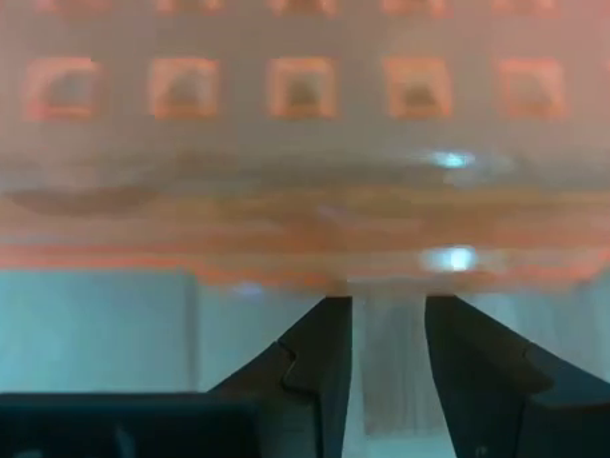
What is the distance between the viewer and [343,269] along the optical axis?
0.103 meters

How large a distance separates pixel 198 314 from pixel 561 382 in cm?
8.8

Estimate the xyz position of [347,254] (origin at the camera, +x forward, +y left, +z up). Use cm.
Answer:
(10.2, -1.0, -0.6)

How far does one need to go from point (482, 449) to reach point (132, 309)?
0.298 feet

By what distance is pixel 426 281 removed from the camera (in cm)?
10.8

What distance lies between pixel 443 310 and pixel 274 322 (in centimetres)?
4.7

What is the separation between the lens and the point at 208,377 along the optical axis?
0.117 m

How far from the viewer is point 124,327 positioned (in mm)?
119

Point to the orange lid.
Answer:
(347,120)

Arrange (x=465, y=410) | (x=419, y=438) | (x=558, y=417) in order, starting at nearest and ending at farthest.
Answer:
(x=558, y=417), (x=465, y=410), (x=419, y=438)

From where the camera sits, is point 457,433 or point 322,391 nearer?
point 322,391

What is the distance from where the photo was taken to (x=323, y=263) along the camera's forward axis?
4.06 inches

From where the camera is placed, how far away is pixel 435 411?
0.110m

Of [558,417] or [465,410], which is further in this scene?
[465,410]

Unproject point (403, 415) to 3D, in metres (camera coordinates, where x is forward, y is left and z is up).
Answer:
(0.110, -0.026, -0.049)

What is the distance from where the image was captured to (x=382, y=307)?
0.112 metres

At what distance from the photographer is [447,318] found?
0.085 meters
